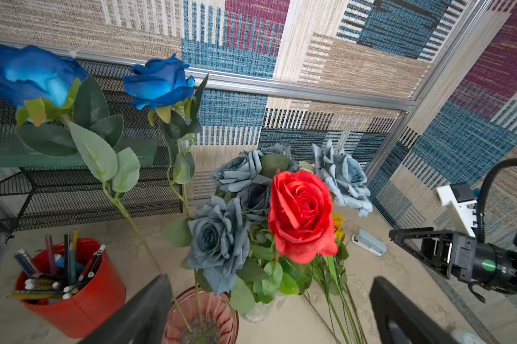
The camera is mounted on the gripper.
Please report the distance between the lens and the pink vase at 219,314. Estimated at 29cm.
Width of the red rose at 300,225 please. I'd say 6cm.
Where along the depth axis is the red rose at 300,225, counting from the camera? About 19cm from the camera.
